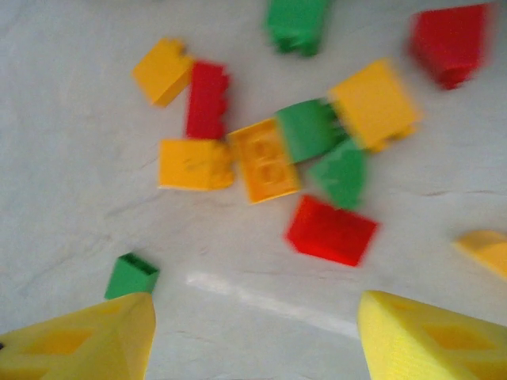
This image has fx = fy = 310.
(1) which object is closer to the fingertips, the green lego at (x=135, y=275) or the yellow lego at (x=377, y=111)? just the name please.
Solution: the yellow lego
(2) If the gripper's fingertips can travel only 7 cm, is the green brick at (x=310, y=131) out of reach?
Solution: yes
